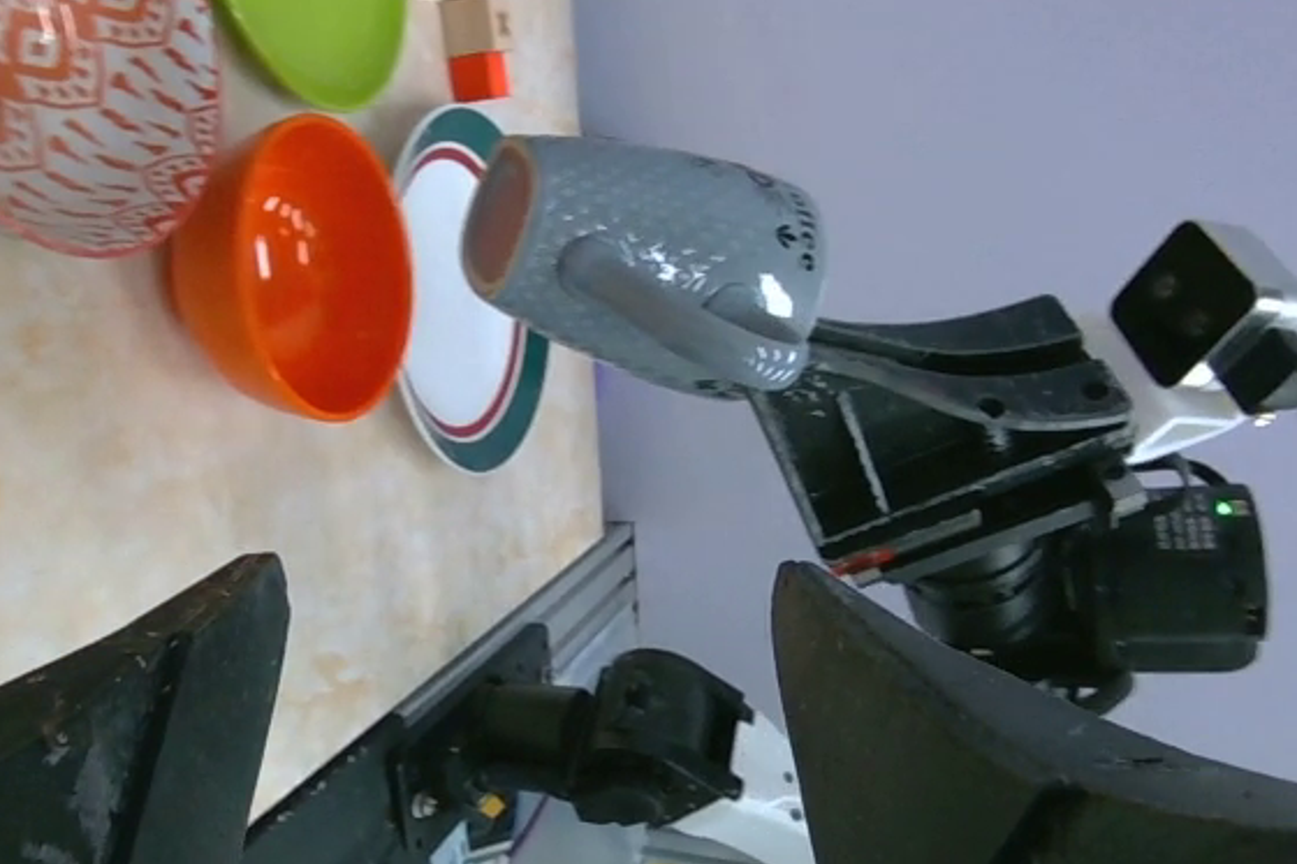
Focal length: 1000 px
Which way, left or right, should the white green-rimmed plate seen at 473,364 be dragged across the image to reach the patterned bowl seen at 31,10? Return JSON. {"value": "left"}
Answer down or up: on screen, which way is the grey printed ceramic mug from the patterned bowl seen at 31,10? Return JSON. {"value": "down"}
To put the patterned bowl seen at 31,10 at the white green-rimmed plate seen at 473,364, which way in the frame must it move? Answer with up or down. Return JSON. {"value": "down"}
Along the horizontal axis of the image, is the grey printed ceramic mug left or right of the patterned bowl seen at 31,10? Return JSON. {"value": "right"}
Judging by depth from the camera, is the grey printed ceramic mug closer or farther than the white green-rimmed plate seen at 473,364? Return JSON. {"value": "closer"}
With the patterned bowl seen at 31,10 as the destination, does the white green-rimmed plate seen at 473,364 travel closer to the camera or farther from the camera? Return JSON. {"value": "closer"}
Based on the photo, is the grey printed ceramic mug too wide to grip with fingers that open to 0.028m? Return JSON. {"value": true}
